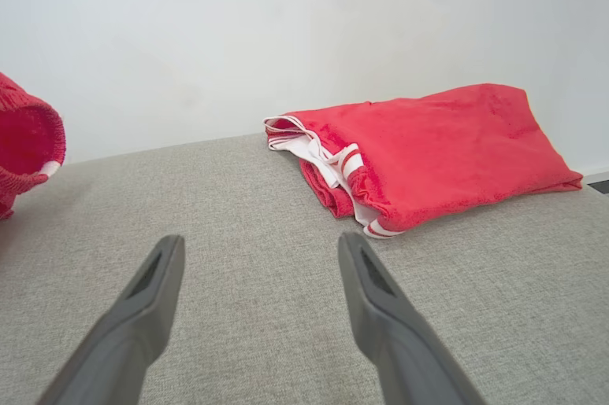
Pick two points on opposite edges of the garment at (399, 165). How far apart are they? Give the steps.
Actual size ≈ 19.7 cm
Edges: (306, 179), (549, 143)
Size in pixels = √((549 − 306)² + (179 − 143)²) = 246 px
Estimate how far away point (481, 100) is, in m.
0.336
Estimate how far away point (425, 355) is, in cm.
7.3
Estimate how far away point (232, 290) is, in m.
0.217
